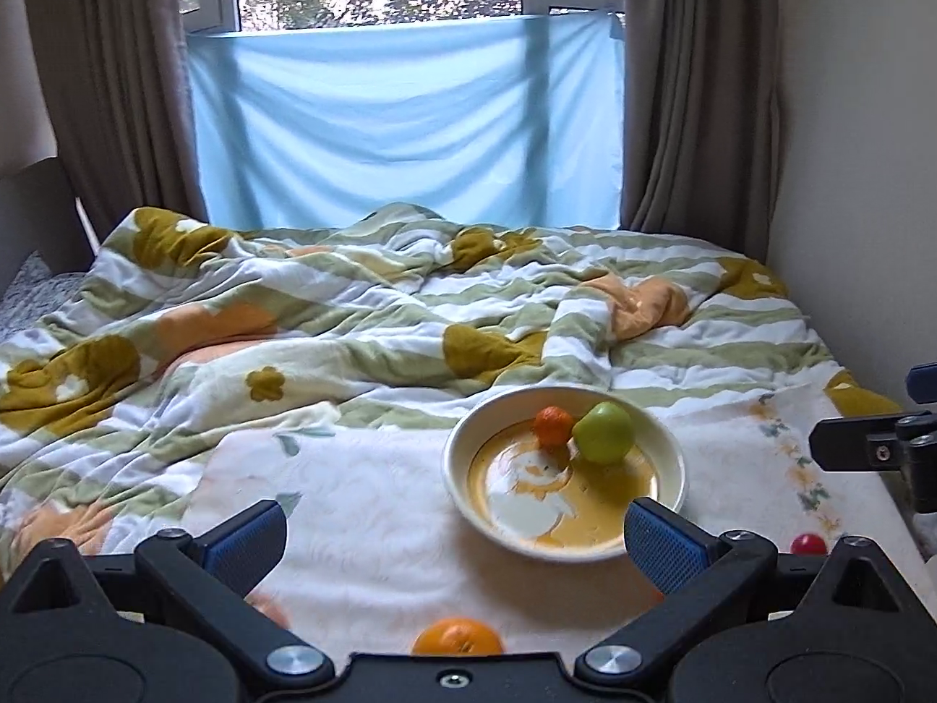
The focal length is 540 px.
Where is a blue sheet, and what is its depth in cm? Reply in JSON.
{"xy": [497, 120], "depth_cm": 141.5}
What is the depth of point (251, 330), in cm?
94.5
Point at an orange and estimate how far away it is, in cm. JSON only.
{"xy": [452, 636], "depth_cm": 28.4}
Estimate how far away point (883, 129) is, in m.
0.73
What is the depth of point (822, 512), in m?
0.38
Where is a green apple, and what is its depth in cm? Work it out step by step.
Pixel: (605, 433)
Endpoints: (582, 455), (629, 415)
Size in pixels = √((629 - 582)² + (455 - 415)²) = 62 px
Actual size ≈ 5.1 cm
Depth = focal length × actual size / size in pixels = 540 × 5.1 / 62 = 44.4 cm
